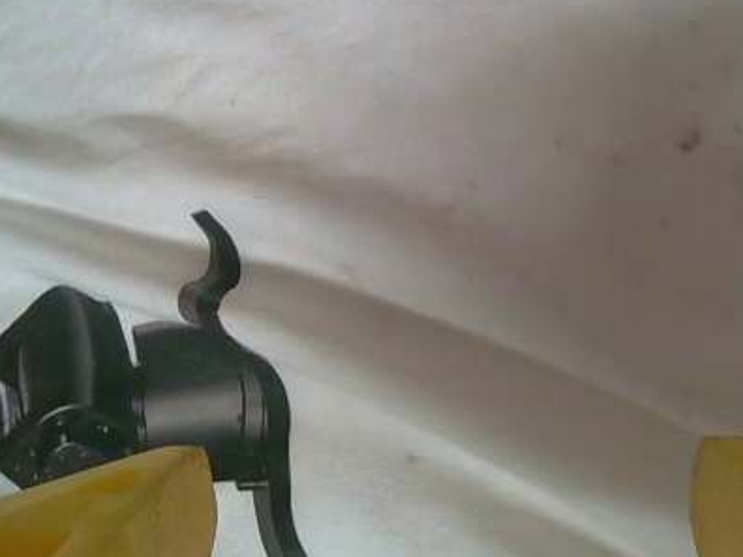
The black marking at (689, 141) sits 0.074 m from the gripper's fingertips.
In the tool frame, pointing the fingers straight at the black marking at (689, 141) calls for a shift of 0.043 m right and 0.025 m up.
